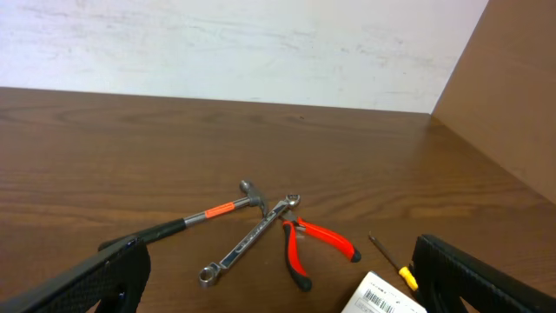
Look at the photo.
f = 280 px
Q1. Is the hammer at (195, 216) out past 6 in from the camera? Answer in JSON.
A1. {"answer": true}

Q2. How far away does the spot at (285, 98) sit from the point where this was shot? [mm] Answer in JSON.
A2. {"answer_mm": 618}

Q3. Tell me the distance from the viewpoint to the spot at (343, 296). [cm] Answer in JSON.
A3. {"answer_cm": 26.6}

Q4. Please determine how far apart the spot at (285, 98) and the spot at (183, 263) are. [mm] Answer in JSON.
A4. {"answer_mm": 429}

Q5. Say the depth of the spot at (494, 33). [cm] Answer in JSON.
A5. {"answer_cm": 54.8}

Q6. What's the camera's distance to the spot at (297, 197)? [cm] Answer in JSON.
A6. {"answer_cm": 36.4}

